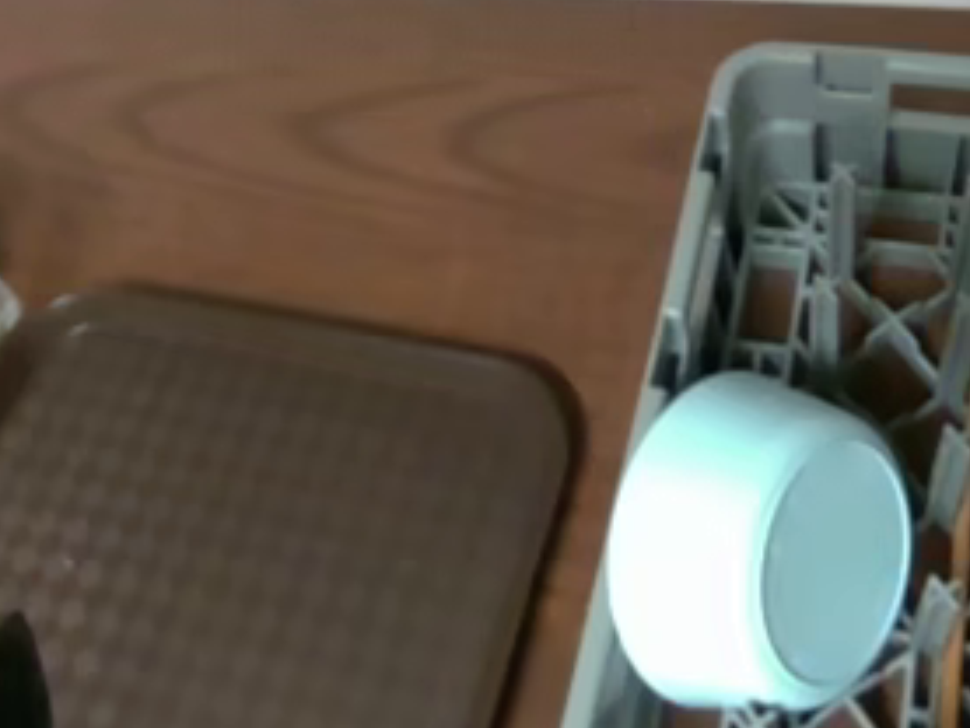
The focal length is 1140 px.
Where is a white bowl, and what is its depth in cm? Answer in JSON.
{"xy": [761, 526], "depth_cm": 35.2}
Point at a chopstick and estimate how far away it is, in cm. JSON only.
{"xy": [964, 526], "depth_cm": 44.7}
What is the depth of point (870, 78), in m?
0.482
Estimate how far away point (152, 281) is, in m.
0.590
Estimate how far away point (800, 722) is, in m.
0.429
